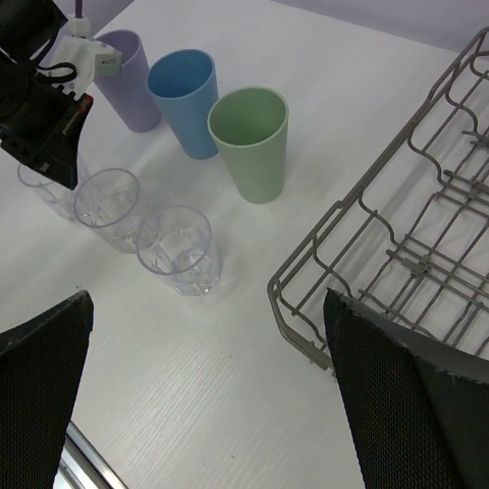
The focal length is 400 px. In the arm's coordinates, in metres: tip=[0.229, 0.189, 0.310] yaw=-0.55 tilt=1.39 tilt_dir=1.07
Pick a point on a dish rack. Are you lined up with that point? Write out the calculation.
Dish rack: at (431, 241)
Going straight down, the gripper lands at: (271, 407)
Offset right in the picture ~ 0.193 m
Offset up in the picture ~ 0.166 m
Picture right, in the arm's axes = (cos(yaw), sin(yaw)) = (cos(-0.55), sin(-0.55)) = (0.853, -0.523)
Picture up, in the arm's axes = (-sin(yaw), cos(yaw)) = (0.523, 0.853)
Move = offset right * picture right + offset up * picture up = 0.193 * (0.853, -0.523) + 0.166 * (0.523, 0.853) = (0.251, 0.041) m
New position = tip + move = (0.229, 0.189) + (0.251, 0.041) = (0.480, 0.230) m
Length of the move = sqrt(0.251**2 + 0.041**2) = 0.254 m
Lined up (within 0.02 m)? 0.254 >= 0.02, so no
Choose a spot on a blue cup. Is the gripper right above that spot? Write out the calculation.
Blue cup: at (182, 82)
Going straight down, the gripper lands at: (271, 407)
Offset right in the picture ~ -0.079 m
Offset up in the picture ~ 0.394 m
Picture right, in the arm's axes = (cos(yaw), sin(yaw)) = (cos(-0.55), sin(-0.55)) = (0.853, -0.523)
Picture up, in the arm's axes = (-sin(yaw), cos(yaw)) = (0.523, 0.853)
Move = offset right * picture right + offset up * picture up = -0.079 * (0.853, -0.523) + 0.394 * (0.523, 0.853) = (0.139, 0.377) m
New position = tip + move = (0.229, 0.189) + (0.139, 0.377) = (0.368, 0.566) m
Length of the move = sqrt(0.139**2 + 0.377**2) = 0.402 m
Lined up (within 0.02 m)? 0.402 >= 0.02, so no
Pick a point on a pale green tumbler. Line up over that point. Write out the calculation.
Pale green tumbler: at (248, 119)
Going straight down, the gripper lands at: (271, 407)
Offset right in the picture ~ 0.005 m, after correcting for the viewing angle (in raw pixels, the point is left of the landing spot)
Offset up in the picture ~ 0.306 m
Picture right, in the arm's axes = (cos(yaw), sin(yaw)) = (cos(-0.55), sin(-0.55)) = (0.853, -0.523)
Picture up, in the arm's axes = (-sin(yaw), cos(yaw)) = (0.523, 0.853)
Move = offset right * picture right + offset up * picture up = 0.005 * (0.853, -0.523) + 0.306 * (0.523, 0.853) = (0.164, 0.258) m
New position = tip + move = (0.229, 0.189) + (0.164, 0.258) = (0.393, 0.447) m
Length of the move = sqrt(0.164**2 + 0.258**2) = 0.306 m
Lined up before the move (within 0.02 m)? 0.306 >= 0.02, so no
